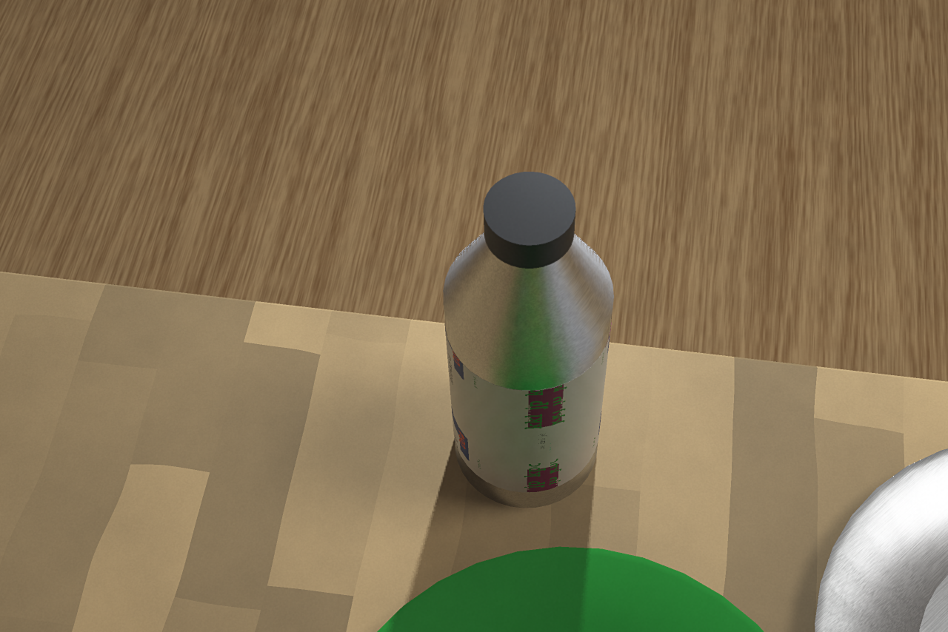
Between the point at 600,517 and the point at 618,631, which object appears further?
the point at 600,517

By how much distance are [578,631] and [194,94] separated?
143.8cm

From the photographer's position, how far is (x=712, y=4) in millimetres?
1898

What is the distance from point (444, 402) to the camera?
588mm

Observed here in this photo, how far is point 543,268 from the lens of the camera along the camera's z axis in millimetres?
446

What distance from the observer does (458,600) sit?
20.44 inches

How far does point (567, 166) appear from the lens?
1.748 metres

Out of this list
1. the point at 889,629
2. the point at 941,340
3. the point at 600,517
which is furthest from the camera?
the point at 941,340

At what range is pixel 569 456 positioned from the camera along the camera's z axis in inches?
20.92

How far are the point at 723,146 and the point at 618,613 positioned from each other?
130.9 cm

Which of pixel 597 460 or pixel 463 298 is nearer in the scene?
pixel 463 298

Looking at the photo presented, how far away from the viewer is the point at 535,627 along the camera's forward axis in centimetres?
52.2

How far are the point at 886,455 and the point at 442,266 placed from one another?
44.26 inches

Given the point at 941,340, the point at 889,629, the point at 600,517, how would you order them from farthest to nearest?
1. the point at 941,340
2. the point at 600,517
3. the point at 889,629

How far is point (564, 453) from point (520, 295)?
0.098m

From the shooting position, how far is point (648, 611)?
20.44 inches

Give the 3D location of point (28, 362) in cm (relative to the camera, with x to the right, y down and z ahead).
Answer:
(-19.9, 2.1, 60.5)

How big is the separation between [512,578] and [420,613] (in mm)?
38

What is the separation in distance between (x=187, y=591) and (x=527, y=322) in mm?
193

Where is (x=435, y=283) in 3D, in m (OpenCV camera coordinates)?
(-0.047, -0.040, 1.654)

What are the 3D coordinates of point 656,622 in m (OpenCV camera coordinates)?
(0.070, 0.117, 0.518)

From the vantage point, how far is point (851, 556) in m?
0.529

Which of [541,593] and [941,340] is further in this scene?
[941,340]
